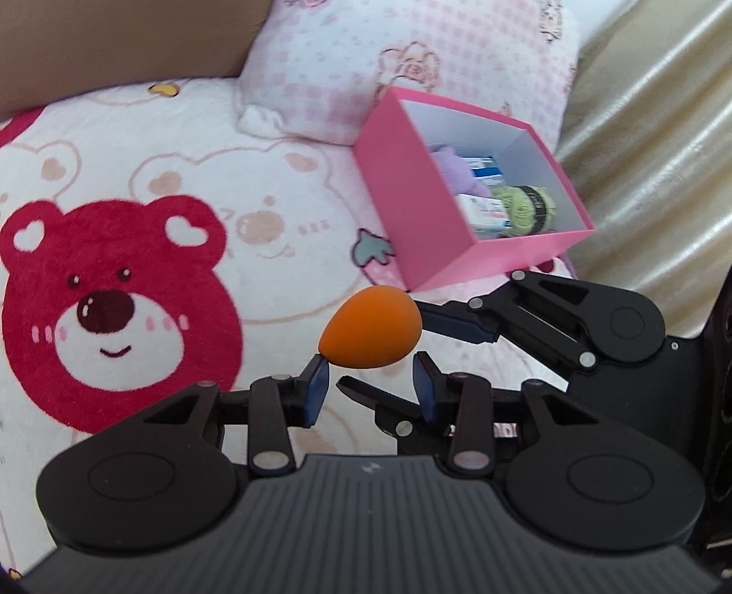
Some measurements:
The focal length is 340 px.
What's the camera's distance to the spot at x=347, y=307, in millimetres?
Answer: Close to 151 millimetres.
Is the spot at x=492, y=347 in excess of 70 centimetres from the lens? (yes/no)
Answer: no
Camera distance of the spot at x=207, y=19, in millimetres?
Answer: 272 millimetres.
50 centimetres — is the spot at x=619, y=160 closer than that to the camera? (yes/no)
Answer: no
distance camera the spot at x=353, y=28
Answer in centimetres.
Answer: I'd estimate 32.4 centimetres.
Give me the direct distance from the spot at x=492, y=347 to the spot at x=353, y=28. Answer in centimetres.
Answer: The distance is about 41.4 centimetres.
